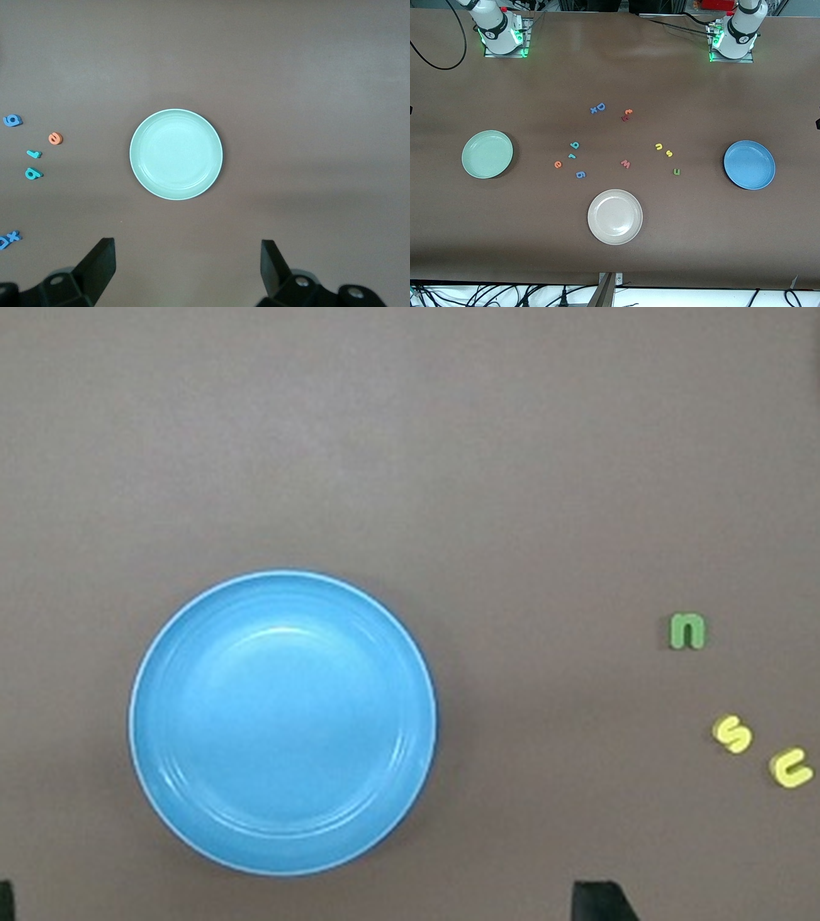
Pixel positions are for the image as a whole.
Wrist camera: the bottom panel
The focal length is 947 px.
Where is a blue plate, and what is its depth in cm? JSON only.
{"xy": [281, 719], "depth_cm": 62.9}
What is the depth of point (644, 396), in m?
0.647
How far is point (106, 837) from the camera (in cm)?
63.0
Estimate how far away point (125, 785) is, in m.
0.631
